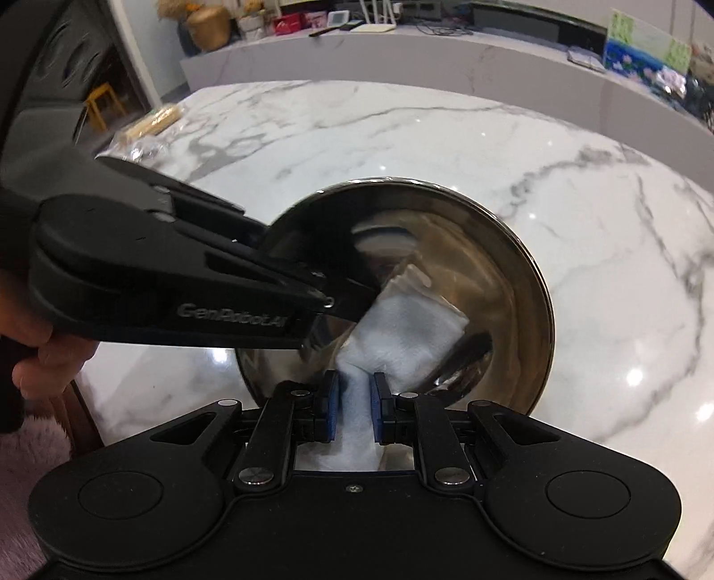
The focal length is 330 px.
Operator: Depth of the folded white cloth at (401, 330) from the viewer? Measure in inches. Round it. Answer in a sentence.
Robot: In camera coordinates, the folded white cloth at (401, 330) has a depth of 6 in.
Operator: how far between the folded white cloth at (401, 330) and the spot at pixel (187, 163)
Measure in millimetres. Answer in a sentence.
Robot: The straight-line distance between the folded white cloth at (401, 330) and the spot at pixel (187, 163) is 407 mm.
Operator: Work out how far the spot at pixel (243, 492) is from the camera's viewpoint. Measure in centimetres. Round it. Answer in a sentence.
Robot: Along the camera's viewing axis, the spot at pixel (243, 492) is 5 cm out.
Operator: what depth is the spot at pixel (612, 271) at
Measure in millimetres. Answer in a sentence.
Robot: The spot at pixel (612, 271) lies at roughly 209 mm from the camera.
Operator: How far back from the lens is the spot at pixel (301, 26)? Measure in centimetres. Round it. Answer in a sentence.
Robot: The spot at pixel (301, 26) appears at a camera distance of 141 cm.
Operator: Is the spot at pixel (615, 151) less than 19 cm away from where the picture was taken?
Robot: no
